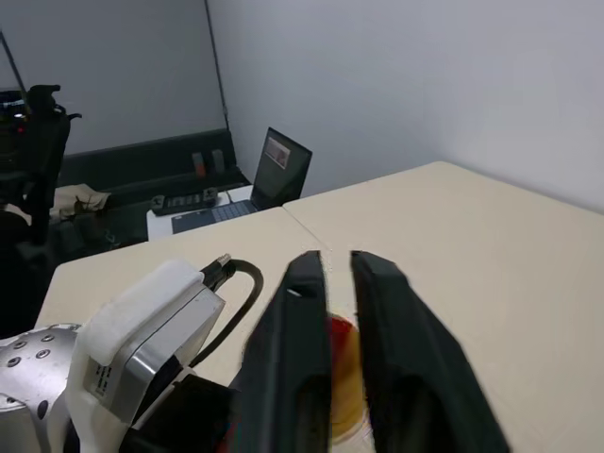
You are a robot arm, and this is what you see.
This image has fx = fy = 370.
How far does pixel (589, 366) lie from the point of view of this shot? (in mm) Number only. 324
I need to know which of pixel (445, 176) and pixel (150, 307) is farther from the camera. pixel (445, 176)
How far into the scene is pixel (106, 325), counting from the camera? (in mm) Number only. 102
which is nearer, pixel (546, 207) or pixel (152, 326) pixel (152, 326)
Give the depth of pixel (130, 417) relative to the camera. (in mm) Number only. 118
